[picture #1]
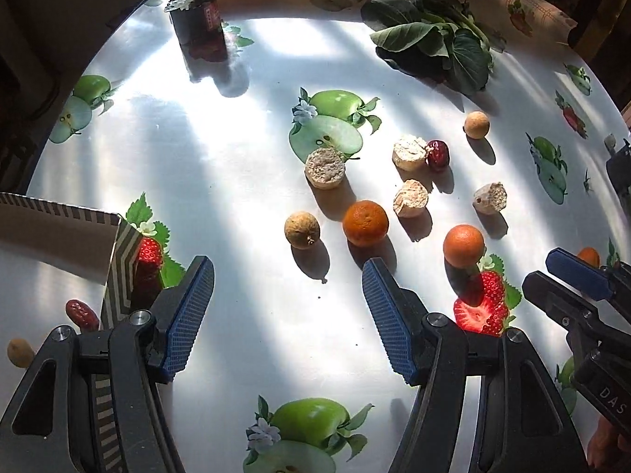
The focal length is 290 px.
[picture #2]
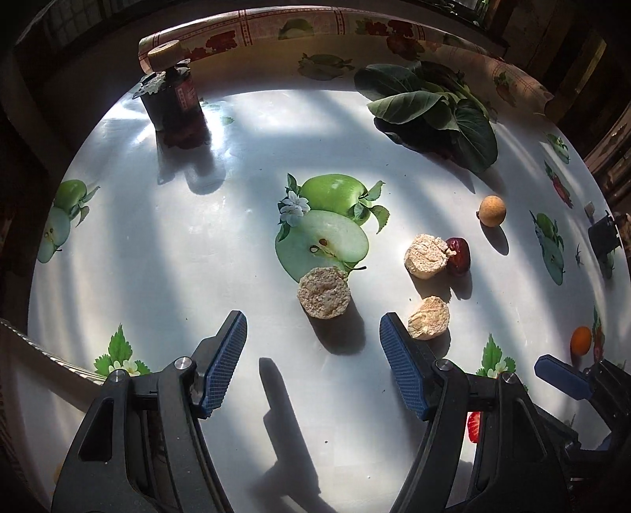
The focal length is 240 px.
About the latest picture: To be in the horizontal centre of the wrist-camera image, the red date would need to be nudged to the left.
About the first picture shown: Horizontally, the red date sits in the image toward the left.
